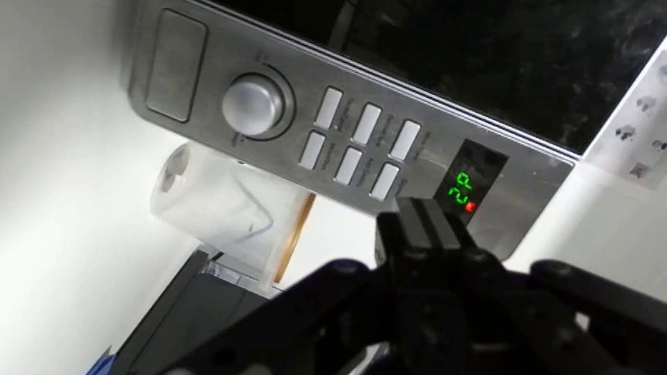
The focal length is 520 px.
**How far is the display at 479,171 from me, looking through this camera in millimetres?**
267 mm

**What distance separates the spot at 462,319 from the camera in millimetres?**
99 mm

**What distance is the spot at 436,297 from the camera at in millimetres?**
105 mm

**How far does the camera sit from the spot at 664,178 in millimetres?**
644 mm

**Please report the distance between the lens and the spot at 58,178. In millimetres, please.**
292 mm

